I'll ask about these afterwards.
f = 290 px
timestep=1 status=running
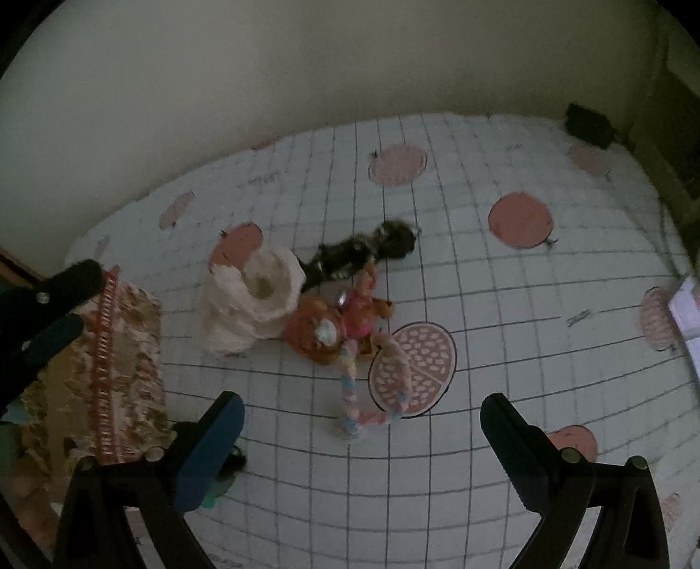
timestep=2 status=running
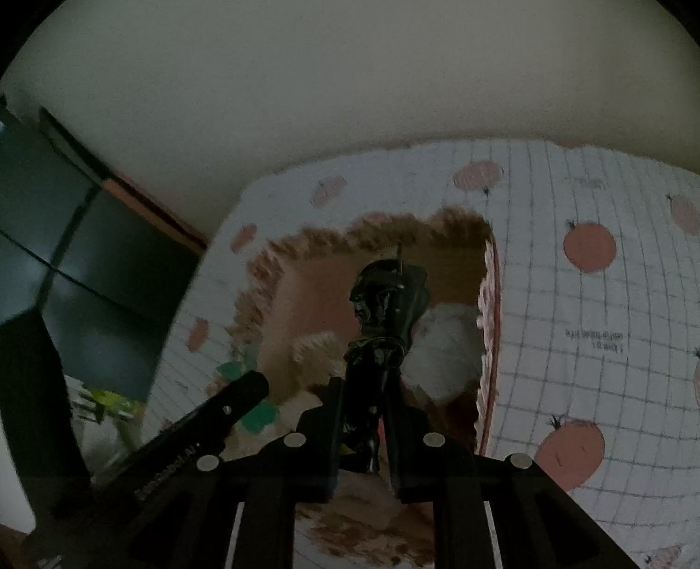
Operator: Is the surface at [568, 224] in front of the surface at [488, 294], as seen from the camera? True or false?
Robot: False.
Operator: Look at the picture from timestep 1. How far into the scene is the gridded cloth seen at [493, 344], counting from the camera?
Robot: It's about 0.186 m away.
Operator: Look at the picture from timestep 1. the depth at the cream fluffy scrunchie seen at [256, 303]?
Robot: 0.202 m or so.
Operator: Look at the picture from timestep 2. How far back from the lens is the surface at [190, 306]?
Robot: It's about 0.537 m away.
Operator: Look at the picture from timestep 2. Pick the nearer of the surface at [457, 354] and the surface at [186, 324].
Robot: Pretty sure it's the surface at [457, 354].
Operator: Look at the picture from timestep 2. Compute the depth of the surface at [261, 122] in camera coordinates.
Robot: About 0.572 m from the camera.
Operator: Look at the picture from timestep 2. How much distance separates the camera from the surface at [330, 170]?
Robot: 0.509 m or so.
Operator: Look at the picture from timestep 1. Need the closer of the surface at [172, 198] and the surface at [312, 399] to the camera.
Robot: Closer: the surface at [312, 399]
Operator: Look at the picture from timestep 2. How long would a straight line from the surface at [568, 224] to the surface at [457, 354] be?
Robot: Around 0.219 m, point to point.
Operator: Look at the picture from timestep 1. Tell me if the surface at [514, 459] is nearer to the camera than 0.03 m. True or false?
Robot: False.
